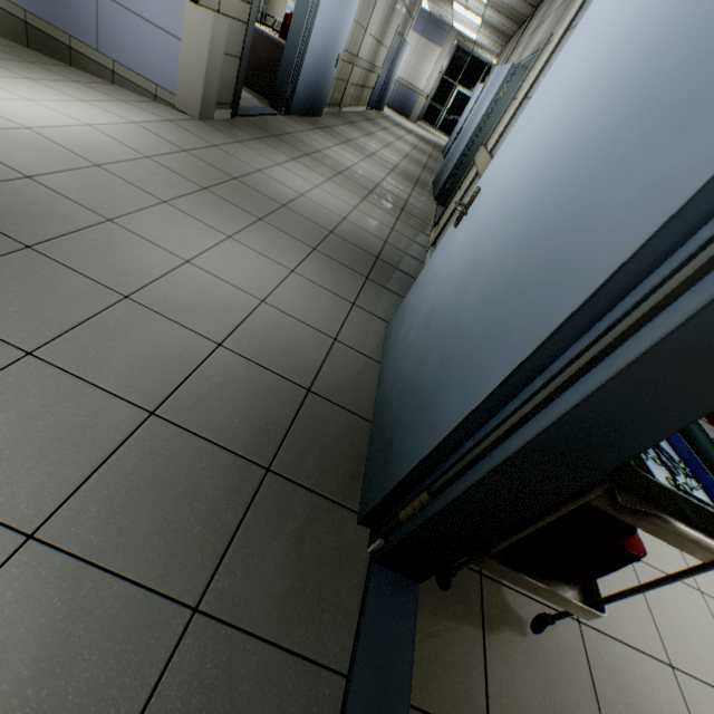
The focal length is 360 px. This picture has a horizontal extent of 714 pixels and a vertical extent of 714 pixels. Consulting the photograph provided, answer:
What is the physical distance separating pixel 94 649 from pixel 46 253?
1708 mm

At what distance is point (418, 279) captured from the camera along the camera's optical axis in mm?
2213

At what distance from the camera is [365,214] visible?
13.7 feet

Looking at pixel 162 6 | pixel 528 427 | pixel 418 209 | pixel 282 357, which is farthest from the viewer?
pixel 418 209

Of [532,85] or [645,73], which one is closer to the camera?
[645,73]

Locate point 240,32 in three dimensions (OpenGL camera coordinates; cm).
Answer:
(-129, 359, -396)

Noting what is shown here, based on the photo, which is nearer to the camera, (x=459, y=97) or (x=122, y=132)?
(x=122, y=132)

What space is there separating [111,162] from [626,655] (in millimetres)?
4112

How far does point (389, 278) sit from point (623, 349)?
8.60 feet

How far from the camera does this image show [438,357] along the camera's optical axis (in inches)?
52.8

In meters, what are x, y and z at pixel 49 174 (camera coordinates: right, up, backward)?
(-1.87, 1.11, -2.17)

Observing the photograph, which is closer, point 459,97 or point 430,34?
point 430,34

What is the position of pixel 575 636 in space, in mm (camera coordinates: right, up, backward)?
(915, -1173, -1498)

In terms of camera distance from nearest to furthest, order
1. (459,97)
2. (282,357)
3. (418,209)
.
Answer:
(282,357)
(418,209)
(459,97)

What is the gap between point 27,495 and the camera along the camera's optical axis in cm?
105

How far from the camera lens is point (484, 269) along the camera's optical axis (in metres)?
1.30

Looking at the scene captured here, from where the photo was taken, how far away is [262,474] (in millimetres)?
1410

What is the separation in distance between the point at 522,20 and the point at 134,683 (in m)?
12.1

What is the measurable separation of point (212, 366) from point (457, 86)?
2078cm

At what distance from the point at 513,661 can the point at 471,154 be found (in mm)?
6198

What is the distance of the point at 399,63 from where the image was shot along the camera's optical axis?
12.0 m

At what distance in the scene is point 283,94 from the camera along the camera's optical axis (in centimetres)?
571

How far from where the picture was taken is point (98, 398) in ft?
4.41
